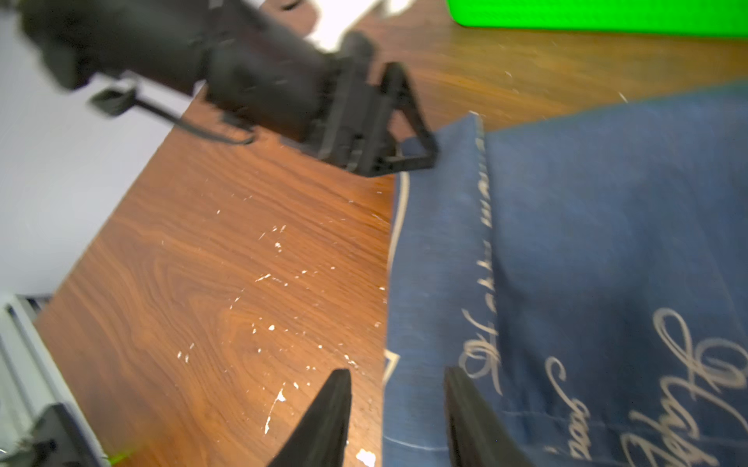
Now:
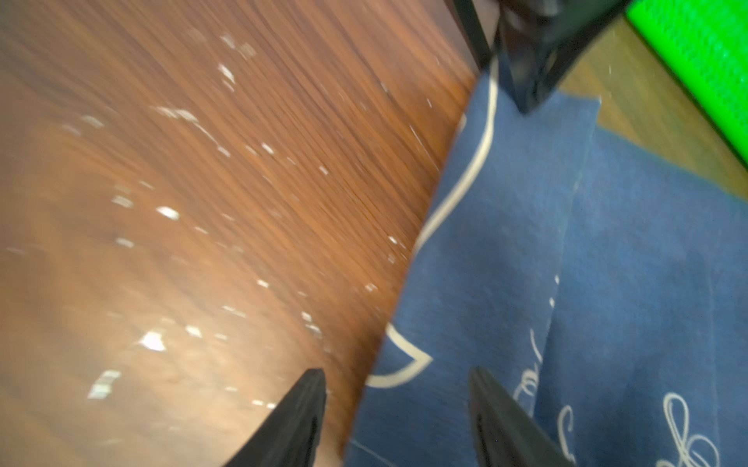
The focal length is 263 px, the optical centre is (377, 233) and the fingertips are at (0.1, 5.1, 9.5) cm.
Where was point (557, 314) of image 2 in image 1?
[515, 287]
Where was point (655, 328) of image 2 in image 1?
[632, 254]
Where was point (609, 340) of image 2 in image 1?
[586, 287]
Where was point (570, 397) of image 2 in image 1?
[553, 350]
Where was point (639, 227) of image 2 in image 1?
[579, 177]
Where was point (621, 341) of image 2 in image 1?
[604, 282]
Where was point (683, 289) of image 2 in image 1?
[650, 205]
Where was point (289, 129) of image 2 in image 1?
[310, 255]
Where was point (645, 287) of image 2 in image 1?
[612, 222]
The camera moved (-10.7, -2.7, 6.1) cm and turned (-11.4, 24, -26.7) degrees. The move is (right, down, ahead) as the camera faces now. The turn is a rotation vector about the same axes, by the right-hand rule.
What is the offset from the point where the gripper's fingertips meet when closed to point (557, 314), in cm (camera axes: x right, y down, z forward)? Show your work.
Match in image 1: (515, 287)
Lens distortion: small
With the camera's turn undone = (515, 287) rotated by (11.4, -24, 26.7) degrees = (373, 258)
Parallax in x = 373 - 557 = -184 px
Pixels from centre = 373 - 377 = -4 px
Depth = (focal length * move right - pixels from centre * move ahead) / parallax = (263 * (-10.7) - (-4) * 6.1) / (-184) = (-2814.1 - (-24.4)) / (-184) = -2789.7 / (-184) = 15.2 cm
Right of the camera ≈ 10.5 cm
Down from the camera ≈ 4.4 cm
Offset = (right, down, depth) - fingertips = (10.5, 4.4, 15.2) - (0.1, 5.1, 9.5) = (10.4, -0.7, 5.7) cm
Is that point where the fingertips would close? no
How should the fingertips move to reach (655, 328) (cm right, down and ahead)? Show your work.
Match in image 1: (632, 254)
Lens distortion: small
With the camera's turn undone = (632, 254) rotated by (11.4, -24, 26.7) degrees = (457, 267)
Parallax in x = 457 - 655 = -198 px
Pixels from centre = 457 - 377 = 80 px
Depth = (focal length * move right - pixels from centre * move ahead) / parallax = (263 * (-10.7) - 80 * 6.1) / (-198) = (-2814.1 - 488) / (-198) = -3302.1 / (-198) = 16.7 cm
Right of the camera ≈ 17.8 cm
Down from the camera ≈ 5.7 cm
Offset = (right, down, depth) - fingertips = (17.8, 5.7, 16.7) - (0.1, 5.1, 9.5) = (17.7, 0.6, 7.2) cm
Is that point where the fingertips would close? no
